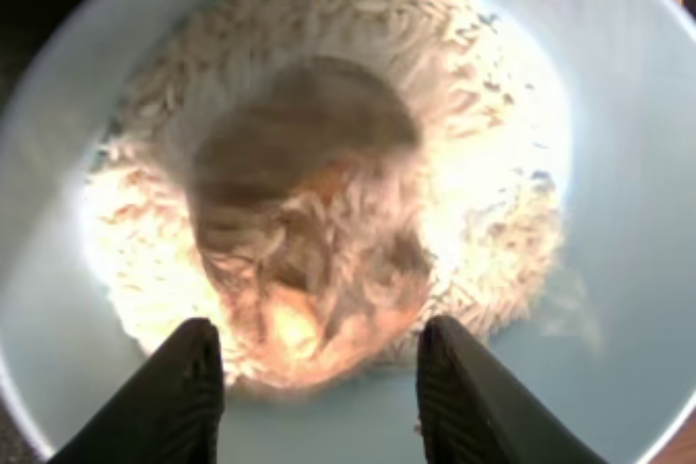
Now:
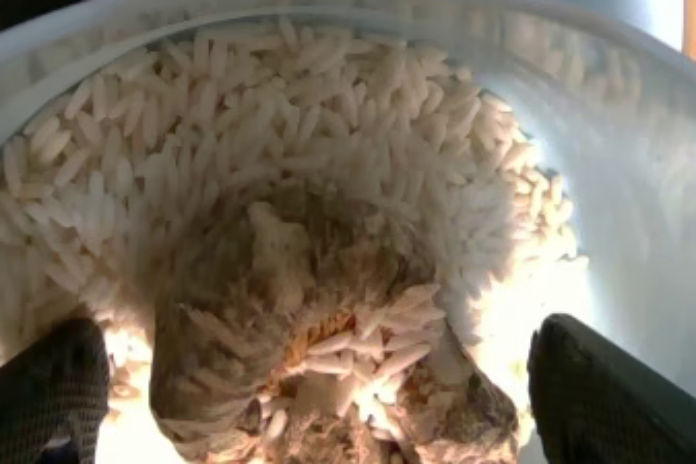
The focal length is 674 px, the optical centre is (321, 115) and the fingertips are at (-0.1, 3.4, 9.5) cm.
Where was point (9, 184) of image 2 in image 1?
[144, 90]
